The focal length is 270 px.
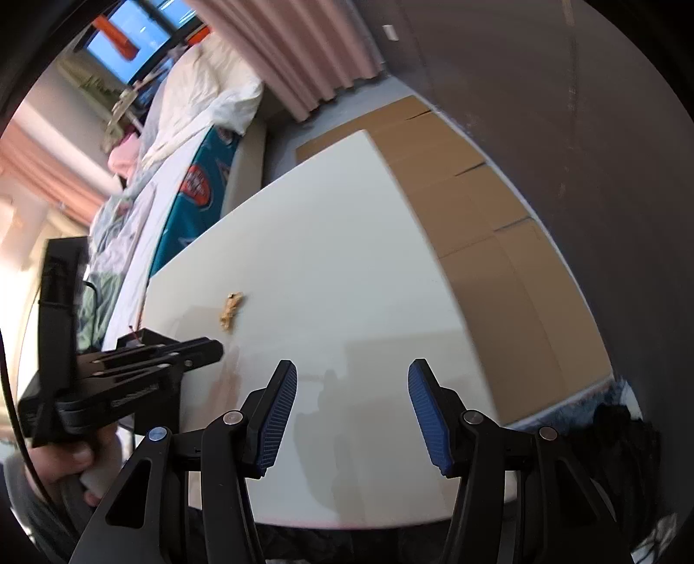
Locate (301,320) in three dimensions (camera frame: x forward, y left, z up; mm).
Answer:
(206, 39, -17)

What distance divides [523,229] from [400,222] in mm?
580

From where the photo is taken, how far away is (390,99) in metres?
1.09

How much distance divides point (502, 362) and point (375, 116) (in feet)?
3.87

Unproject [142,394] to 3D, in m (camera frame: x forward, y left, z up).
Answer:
(0.108, 0.116, -0.053)

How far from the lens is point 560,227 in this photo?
0.48 metres

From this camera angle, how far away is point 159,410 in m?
0.21

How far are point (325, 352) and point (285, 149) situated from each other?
142.9cm

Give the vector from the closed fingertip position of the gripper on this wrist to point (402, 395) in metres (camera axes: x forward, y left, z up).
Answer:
(0.020, -0.029, -0.021)

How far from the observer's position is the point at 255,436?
0.225ft

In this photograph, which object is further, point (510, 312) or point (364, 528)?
point (510, 312)

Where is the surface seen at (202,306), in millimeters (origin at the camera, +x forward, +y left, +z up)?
(281, 174, -9)

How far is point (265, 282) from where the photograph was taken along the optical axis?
0.797 feet

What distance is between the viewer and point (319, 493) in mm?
143

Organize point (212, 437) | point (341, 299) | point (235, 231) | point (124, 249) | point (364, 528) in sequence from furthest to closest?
point (124, 249)
point (235, 231)
point (341, 299)
point (364, 528)
point (212, 437)

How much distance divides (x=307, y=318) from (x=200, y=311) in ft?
0.53

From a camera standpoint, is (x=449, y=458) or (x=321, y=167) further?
(x=321, y=167)

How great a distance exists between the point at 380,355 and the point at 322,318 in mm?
55

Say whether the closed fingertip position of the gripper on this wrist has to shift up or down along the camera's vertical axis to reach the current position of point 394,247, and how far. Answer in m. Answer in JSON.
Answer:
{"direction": "up", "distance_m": 0.074}

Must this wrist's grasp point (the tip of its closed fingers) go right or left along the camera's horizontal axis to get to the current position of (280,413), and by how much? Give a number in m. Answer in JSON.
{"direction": "left", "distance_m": 0.026}

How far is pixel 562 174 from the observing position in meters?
0.38

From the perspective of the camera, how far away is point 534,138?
0.41 meters

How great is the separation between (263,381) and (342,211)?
0.523 feet

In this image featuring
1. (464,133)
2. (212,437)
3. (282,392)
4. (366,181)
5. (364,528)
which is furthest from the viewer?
(464,133)

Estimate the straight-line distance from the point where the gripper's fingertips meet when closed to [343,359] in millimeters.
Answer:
48

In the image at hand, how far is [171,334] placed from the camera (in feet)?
0.97

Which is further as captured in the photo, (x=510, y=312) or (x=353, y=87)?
(x=353, y=87)
